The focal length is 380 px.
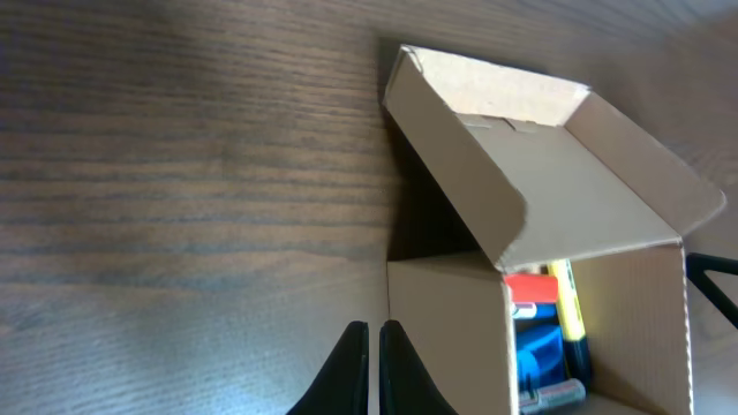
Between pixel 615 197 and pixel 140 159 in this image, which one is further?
pixel 615 197

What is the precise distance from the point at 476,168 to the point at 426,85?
2.52 inches

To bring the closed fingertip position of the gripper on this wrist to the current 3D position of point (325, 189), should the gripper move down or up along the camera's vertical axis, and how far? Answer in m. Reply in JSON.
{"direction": "up", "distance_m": 0.045}

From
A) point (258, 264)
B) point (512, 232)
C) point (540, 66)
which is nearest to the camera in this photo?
point (512, 232)

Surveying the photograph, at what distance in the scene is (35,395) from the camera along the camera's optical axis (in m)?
0.161

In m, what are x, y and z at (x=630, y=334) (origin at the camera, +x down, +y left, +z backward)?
(0.101, -0.206, -0.296)

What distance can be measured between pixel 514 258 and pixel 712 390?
1.975 feet

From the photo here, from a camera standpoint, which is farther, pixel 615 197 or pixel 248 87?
pixel 615 197

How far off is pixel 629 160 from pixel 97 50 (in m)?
0.358

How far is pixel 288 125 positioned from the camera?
224 millimetres

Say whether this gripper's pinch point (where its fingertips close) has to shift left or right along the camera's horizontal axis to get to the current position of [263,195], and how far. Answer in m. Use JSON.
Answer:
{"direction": "left", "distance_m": 0.061}

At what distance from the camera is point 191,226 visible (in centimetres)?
19.5

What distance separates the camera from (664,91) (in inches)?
19.42

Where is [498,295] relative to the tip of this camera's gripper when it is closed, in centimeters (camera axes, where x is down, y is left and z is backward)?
(0.7, -5.9, -7.7)

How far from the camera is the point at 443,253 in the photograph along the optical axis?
11.15 inches

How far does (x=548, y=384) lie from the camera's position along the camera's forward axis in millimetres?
303

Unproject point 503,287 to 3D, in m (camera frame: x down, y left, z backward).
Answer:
(0.036, -0.060, -0.171)

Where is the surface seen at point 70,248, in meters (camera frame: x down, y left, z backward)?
(0.018, 0.137, -0.168)

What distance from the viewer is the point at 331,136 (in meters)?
0.238

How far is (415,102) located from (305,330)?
154mm

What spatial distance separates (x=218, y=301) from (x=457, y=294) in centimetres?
12.7

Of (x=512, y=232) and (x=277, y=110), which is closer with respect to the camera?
(x=512, y=232)

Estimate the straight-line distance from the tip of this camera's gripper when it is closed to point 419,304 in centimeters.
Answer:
13.7

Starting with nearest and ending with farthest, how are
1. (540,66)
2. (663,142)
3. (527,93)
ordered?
1. (527,93)
2. (540,66)
3. (663,142)

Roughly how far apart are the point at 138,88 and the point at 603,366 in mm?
390

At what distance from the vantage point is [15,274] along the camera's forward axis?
0.159m

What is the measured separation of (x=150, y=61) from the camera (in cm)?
18.7
